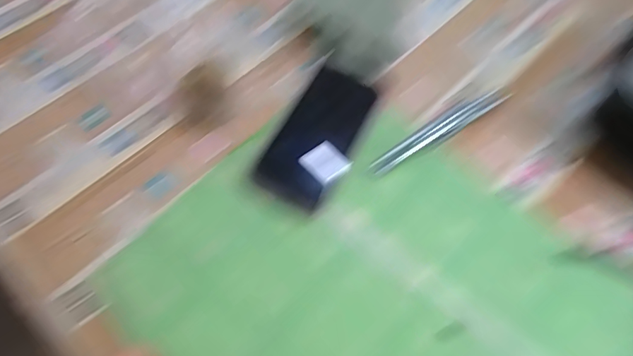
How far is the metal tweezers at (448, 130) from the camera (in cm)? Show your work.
Edges: (371, 173), (501, 88)
Actual span parallel to the image plane: about 14.7 cm
Span in the image = sqrt((501 - 371)^2 + (173 - 88)^2) = 155 px
Focal length: about 490 px
Distance from the camera = focal length * actual span / span in the image = 490 * 14.7 / 155 = 46.5 cm
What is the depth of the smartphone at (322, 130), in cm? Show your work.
Edges: (359, 80), (281, 198)
Actual span parallel to the image plane: about 13.0 cm
Span in the image = sqrt((359 - 281)^2 + (198 - 80)^2) = 141 px
Distance from the camera = focal length * actual span / span in the image = 490 * 13.0 / 141 = 45.2 cm
